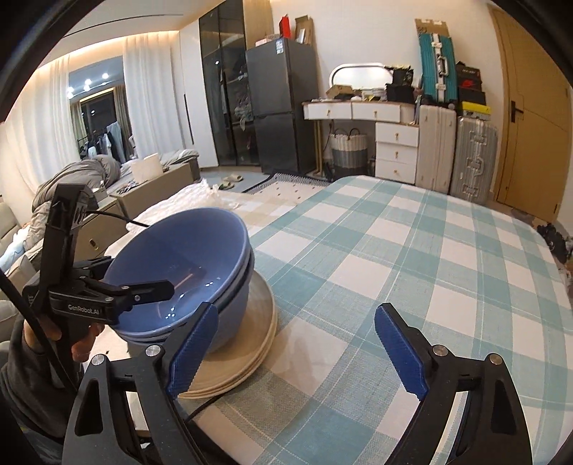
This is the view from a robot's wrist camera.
Query: What depth does the camera see the spot at pixel column 442, row 312 at?
Result: roughly 264 mm
Query: What's the camera's distance to the spot at pixel column 364, row 274?
Result: roughly 346 mm
Query: What's the range from the camera to the spot at pixel column 409, row 104?
Result: roughly 1350 mm
